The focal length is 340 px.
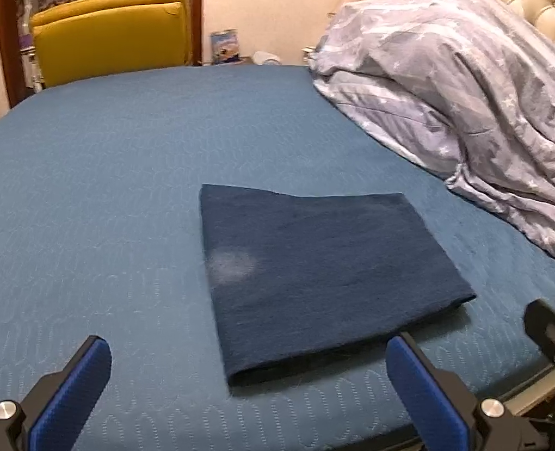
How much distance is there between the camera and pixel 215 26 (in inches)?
79.30

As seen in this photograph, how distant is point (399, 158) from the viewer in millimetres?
785

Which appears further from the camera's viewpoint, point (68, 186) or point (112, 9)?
point (112, 9)

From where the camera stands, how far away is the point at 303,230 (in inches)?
17.64

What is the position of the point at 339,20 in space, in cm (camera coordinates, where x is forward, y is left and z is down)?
(133.0, -30.5, -95.2)

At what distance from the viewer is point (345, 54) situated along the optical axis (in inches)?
43.58

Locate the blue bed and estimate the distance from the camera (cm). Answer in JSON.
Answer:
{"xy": [61, 224], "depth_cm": 48.3}

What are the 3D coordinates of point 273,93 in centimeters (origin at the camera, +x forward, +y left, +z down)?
(114.3, 0.7, -47.4)

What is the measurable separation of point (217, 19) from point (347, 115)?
159.4 cm

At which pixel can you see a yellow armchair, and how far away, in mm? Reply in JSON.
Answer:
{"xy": [112, 34], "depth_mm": 1318}

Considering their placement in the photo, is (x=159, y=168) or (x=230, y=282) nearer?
(x=230, y=282)

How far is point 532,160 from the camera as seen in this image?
561mm

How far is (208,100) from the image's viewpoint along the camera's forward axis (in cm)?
104.0

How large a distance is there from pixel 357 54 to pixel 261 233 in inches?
31.59

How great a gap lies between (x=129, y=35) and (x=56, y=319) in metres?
1.542

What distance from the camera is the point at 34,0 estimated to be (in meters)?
2.364

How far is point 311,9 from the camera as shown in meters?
2.050

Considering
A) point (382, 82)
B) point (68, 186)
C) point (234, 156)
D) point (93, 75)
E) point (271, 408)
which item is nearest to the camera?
point (271, 408)

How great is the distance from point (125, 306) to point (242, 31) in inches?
88.51

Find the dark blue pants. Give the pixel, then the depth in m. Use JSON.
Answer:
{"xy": [322, 273], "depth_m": 0.390}
